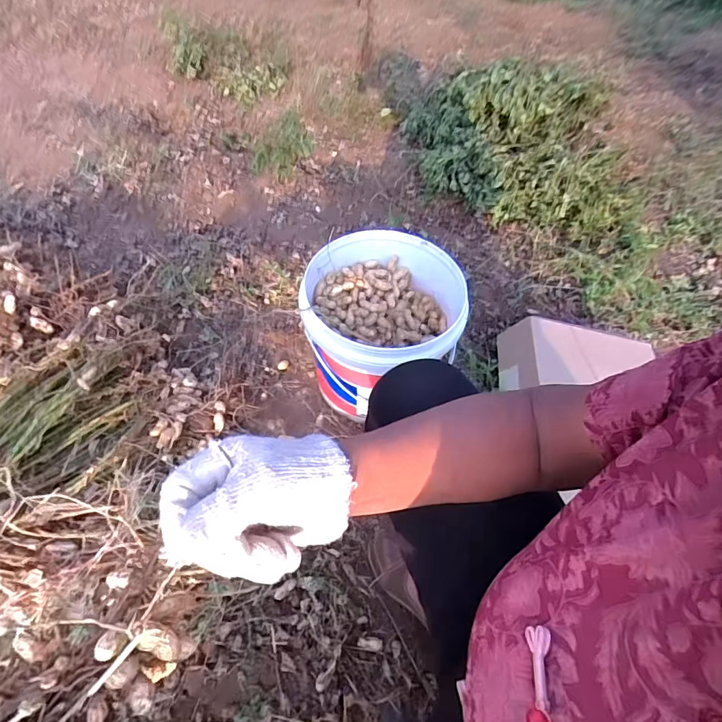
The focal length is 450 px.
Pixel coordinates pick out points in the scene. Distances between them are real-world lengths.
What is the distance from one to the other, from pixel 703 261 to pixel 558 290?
0.58 metres

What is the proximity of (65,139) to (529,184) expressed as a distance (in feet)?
4.84

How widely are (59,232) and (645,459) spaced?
1385mm

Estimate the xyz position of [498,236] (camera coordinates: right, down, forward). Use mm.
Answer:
(412, -375, 1343)

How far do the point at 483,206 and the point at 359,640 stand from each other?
1208 mm

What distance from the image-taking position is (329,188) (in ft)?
4.64

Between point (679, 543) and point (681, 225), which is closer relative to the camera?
point (679, 543)

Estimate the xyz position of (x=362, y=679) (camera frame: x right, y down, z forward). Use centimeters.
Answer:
(0.1, 41.4, 58.1)

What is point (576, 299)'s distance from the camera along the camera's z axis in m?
1.14

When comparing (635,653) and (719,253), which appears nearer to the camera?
(635,653)

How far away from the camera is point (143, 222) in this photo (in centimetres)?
121.9

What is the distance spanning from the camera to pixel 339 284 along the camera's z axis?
79.5 centimetres

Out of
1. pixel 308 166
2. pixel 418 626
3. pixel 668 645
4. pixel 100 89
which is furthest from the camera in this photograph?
pixel 100 89

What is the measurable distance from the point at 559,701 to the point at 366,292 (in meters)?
0.65

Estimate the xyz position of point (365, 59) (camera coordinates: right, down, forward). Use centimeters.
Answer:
(1.7, -116.8, 173.1)

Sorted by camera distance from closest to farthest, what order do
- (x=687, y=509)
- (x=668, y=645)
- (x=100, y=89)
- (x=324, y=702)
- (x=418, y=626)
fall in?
(x=668, y=645) → (x=687, y=509) → (x=324, y=702) → (x=418, y=626) → (x=100, y=89)

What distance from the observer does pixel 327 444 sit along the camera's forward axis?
0.30m

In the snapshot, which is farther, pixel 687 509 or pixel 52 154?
pixel 52 154

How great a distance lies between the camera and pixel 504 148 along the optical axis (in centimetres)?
137.8

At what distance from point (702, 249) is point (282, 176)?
4.348 ft

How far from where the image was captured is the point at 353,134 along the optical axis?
1.67 m

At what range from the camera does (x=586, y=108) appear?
4.307 feet

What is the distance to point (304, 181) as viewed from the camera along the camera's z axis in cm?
141.0
